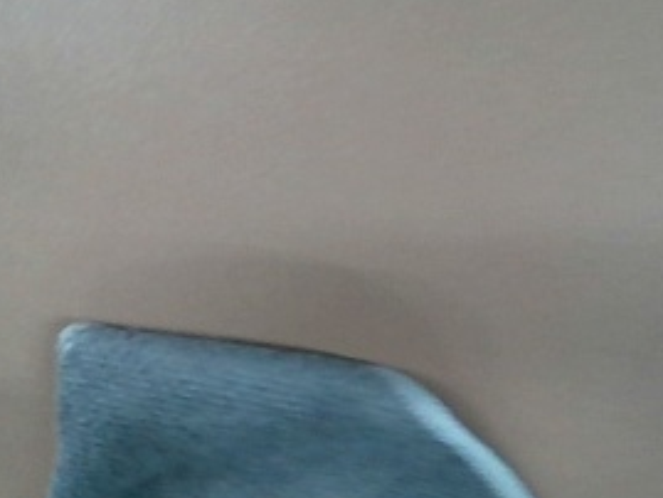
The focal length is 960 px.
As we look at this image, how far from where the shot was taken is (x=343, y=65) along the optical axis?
21.2 centimetres

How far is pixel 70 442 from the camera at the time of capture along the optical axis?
22.0cm

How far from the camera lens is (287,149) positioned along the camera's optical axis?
0.705 ft

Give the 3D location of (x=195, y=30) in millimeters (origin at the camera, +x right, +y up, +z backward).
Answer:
(-30, 48, -211)

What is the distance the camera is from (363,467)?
8.75 inches

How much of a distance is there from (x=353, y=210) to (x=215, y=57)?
46 mm

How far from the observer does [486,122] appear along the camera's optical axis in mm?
214

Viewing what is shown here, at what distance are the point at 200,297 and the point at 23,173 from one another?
0.049 meters

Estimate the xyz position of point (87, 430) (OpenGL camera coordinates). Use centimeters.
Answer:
(-5.7, -4.2, -21.9)

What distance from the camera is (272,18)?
0.692ft

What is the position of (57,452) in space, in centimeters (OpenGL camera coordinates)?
(-6.5, -4.8, -22.1)

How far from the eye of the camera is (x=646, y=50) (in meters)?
0.212

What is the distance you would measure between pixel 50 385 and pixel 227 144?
0.071 meters

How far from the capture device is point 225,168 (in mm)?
215

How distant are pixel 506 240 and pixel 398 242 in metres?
0.024

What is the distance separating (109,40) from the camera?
211 millimetres

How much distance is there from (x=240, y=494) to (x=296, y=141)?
0.272 ft

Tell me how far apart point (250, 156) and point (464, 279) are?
0.056m
